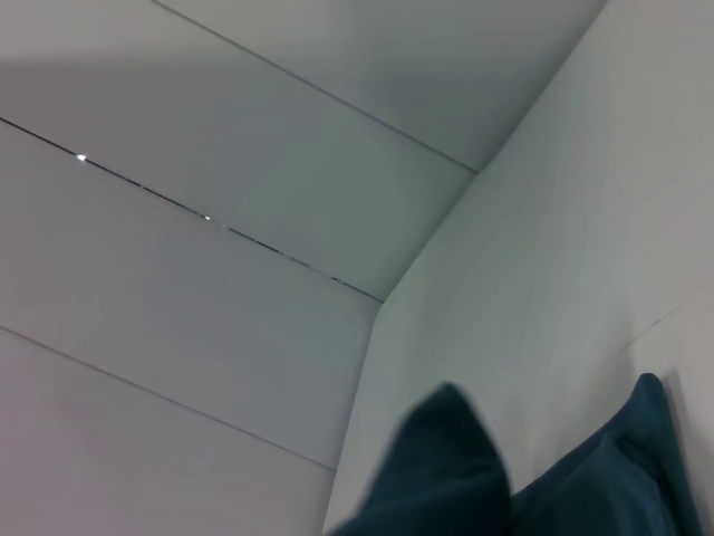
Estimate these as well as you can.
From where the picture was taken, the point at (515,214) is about 0.83 m away.
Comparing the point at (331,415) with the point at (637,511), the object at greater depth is the point at (331,415).
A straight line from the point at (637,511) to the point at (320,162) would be 0.86 m long.
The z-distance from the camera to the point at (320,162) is 1.15 m.
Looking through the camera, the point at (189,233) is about 1.25 m away.
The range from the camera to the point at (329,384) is 1.19 m.
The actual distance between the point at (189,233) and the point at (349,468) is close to 0.52 m.
